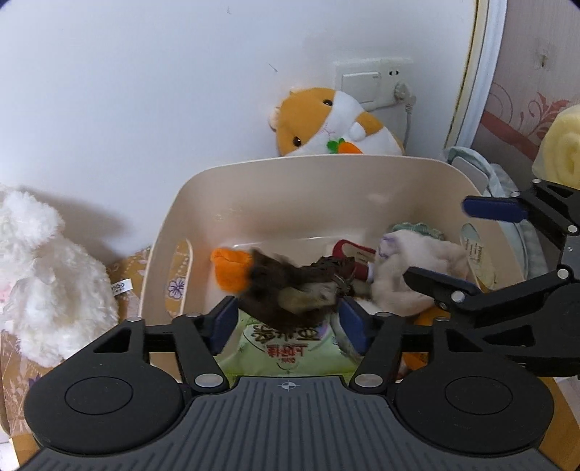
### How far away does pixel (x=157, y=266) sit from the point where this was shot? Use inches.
7.9 inches

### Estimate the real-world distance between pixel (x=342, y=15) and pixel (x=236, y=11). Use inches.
5.6 inches

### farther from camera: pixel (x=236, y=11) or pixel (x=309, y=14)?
pixel (x=309, y=14)

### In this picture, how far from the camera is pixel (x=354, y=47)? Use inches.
11.7 inches

